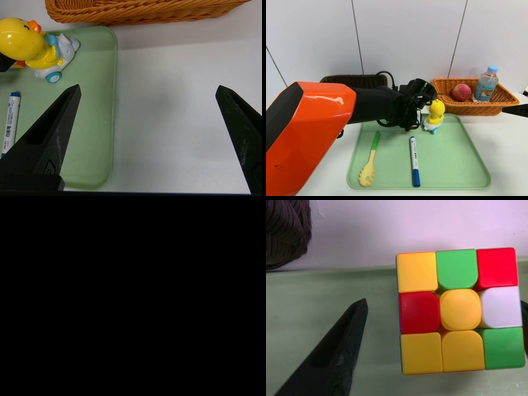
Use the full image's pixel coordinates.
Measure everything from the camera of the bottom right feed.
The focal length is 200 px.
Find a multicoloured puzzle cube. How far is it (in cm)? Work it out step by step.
Location: (459, 311)
Endpoints: (399, 314), (520, 306)
Span in the image = sqrt((520 - 399)**2 + (314 - 306)**2) = 121 px
True span ~ 5.5 cm
Depth = focal length * true span / span in the image = 200 * 5.5 / 121 = 9.1 cm
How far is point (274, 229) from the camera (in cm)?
10.5
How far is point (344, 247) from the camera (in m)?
0.153
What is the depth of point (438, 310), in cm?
9.1
